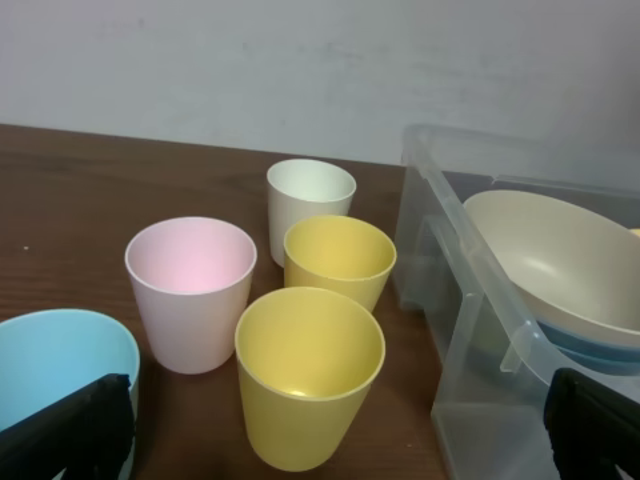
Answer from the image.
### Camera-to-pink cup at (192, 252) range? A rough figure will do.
295 millimeters.

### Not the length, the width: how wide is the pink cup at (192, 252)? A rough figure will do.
67 millimeters.

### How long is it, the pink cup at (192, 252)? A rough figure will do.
101 millimeters.

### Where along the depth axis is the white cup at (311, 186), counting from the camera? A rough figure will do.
398 millimeters.

